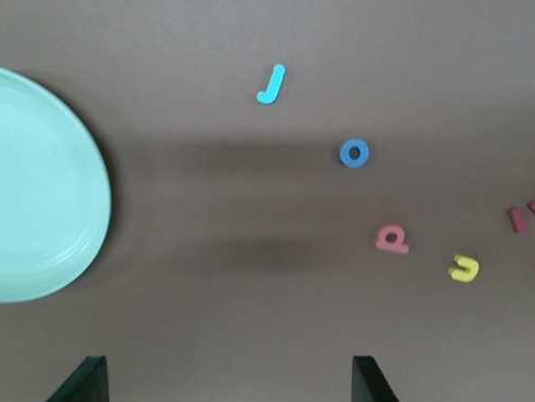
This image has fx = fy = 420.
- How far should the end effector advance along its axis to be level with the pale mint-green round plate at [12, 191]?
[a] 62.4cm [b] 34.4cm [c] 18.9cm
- [c]
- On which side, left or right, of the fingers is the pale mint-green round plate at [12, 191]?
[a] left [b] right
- [a]
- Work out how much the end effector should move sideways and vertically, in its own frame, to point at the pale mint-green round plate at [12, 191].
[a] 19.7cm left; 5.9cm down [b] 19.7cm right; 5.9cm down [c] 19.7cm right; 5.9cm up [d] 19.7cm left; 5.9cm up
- [d]
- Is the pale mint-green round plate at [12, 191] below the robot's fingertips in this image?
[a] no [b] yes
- [a]
